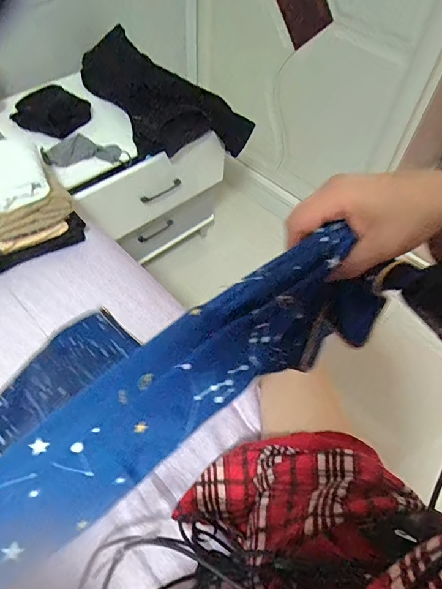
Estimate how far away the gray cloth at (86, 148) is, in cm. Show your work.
Opposite edges: (43, 158), (128, 153)
Real size: about 19.9 cm
Size in pixels = sqrt((128 - 43)^2 + (158 - 153)^2) = 85 px
Focal length: about 420 px
Distance = focal length * real size / size in pixels = 420 * 19.9 / 85 = 98.3 cm
